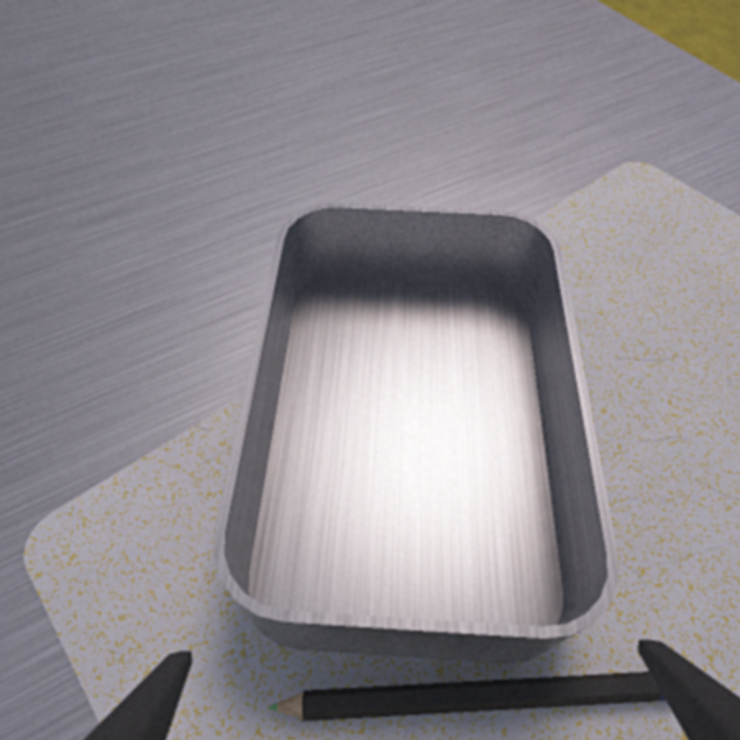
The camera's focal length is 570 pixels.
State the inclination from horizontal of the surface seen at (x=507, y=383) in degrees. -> Roughly 0 deg
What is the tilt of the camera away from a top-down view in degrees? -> Roughly 36 deg
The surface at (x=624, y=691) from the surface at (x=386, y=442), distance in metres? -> Roughly 0.12 m
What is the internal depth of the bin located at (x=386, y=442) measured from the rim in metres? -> Roughly 0.04 m
